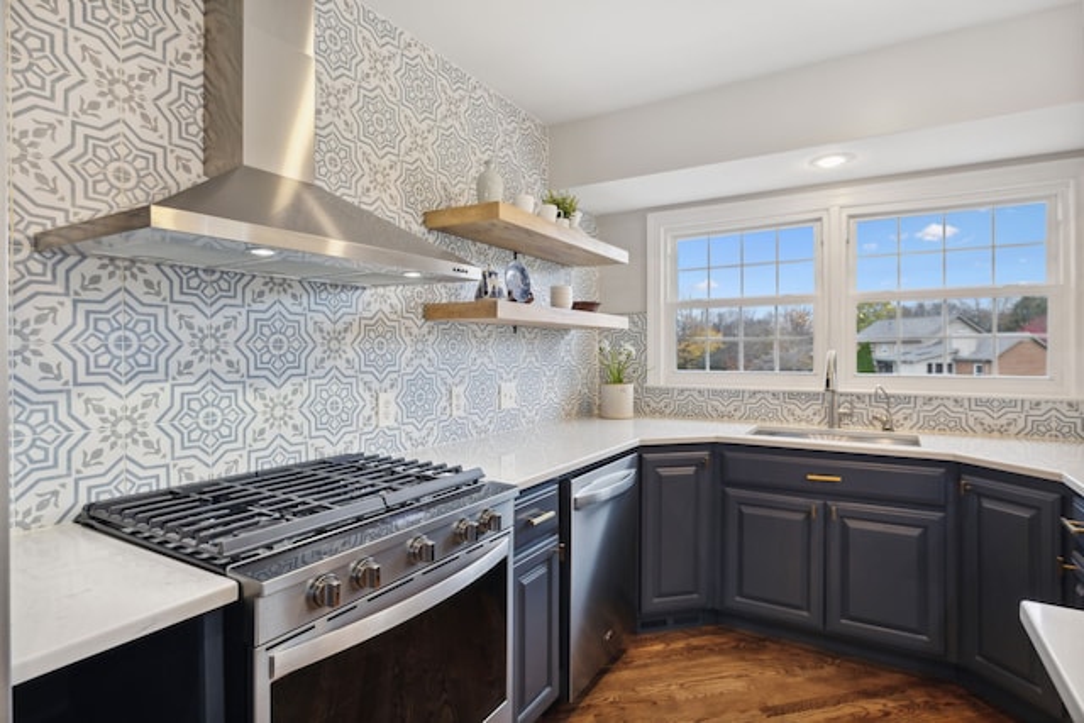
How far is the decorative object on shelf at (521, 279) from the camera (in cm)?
264.2
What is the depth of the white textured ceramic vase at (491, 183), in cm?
241.0
